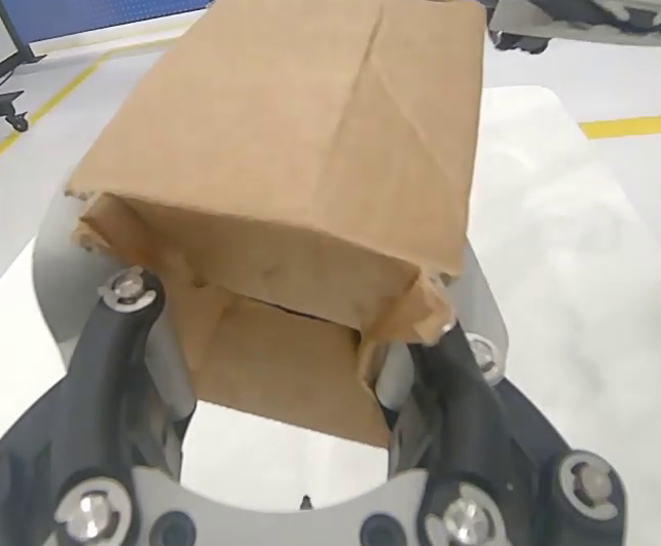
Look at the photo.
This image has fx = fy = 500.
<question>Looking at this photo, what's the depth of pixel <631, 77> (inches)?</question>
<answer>69.5 in</answer>
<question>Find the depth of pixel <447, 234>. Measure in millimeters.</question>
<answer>80 mm</answer>
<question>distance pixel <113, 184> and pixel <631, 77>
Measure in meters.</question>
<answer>2.146 m</answer>
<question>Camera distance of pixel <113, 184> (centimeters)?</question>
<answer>8.1 cm</answer>
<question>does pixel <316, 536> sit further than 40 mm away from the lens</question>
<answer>Yes</answer>
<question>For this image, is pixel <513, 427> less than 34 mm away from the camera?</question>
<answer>No</answer>
